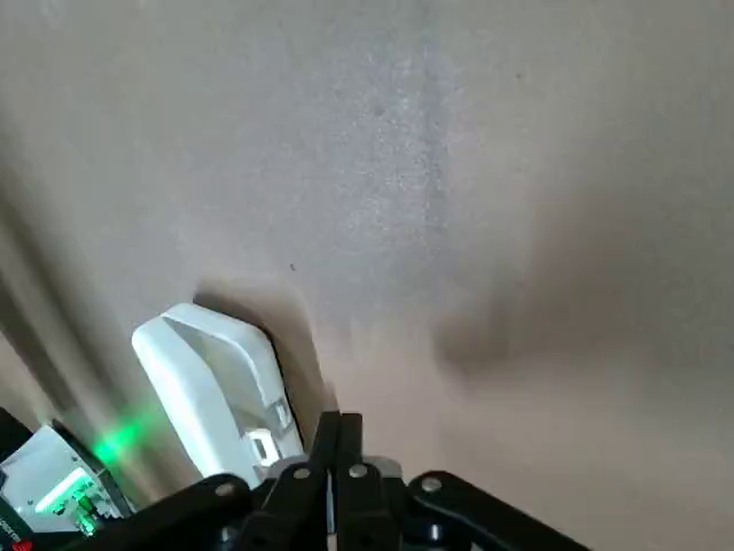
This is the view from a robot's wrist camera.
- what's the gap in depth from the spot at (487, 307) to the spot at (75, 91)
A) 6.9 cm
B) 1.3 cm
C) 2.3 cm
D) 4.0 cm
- A) 6.9 cm
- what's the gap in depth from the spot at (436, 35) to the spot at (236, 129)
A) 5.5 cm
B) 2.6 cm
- A) 5.5 cm
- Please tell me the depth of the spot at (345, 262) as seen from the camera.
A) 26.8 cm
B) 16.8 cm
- B) 16.8 cm
